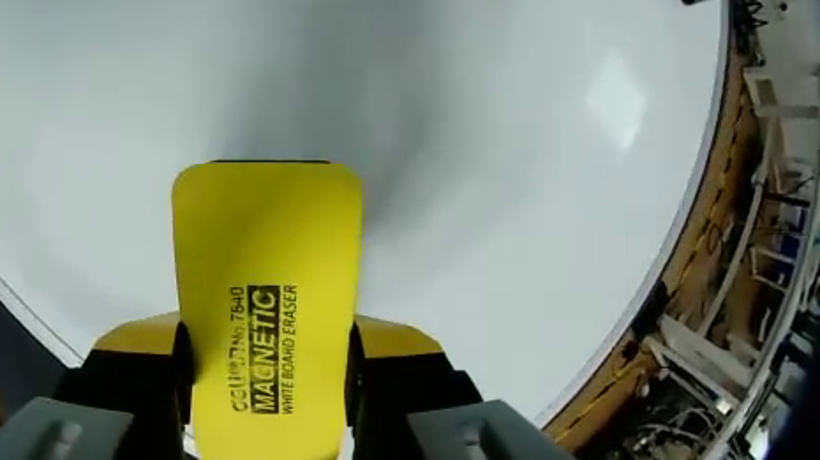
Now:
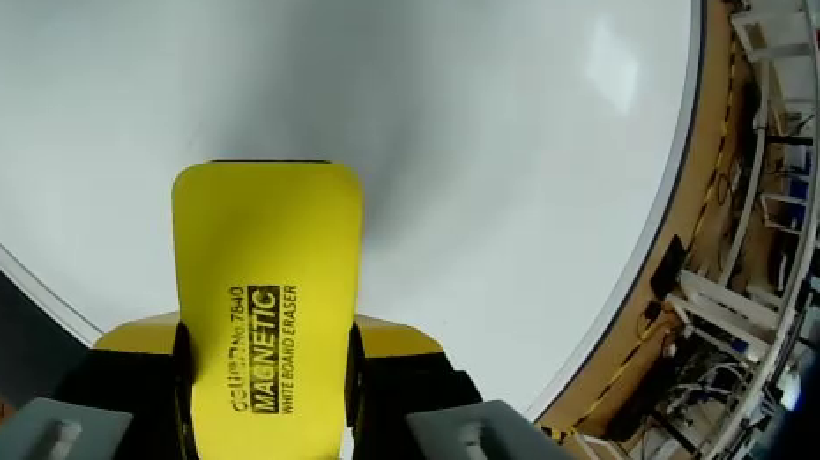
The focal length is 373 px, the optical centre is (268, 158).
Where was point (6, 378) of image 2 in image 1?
[4, 392]
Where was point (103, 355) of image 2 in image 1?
on the gripper
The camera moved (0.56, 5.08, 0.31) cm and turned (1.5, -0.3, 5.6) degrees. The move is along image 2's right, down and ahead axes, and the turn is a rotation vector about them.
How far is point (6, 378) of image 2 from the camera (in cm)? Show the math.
Same point in image 1: (4, 392)
Lens distortion: too large to triangulate
Estimated depth ≈ 19.8 cm
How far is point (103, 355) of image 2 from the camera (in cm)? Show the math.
Same point in image 1: it moves with the camera, so can't triangulate
Estimated depth ≈ 7.4 cm
